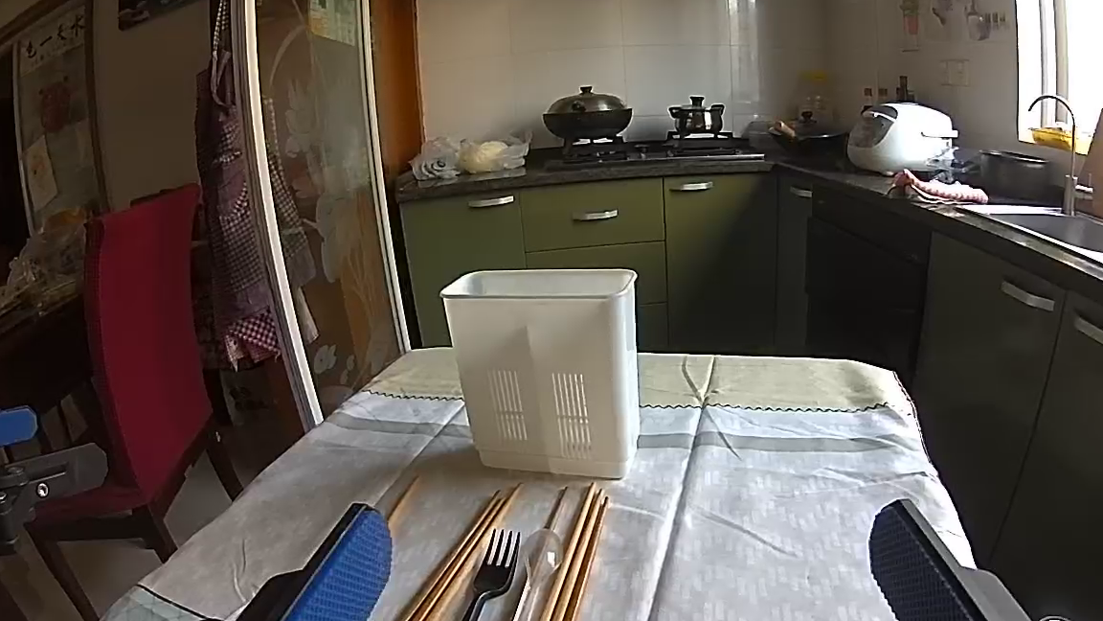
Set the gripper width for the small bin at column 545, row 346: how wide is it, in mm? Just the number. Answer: 142
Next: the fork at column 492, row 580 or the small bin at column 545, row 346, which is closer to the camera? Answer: fork
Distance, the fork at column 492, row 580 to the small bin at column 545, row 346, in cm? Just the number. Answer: 17.1
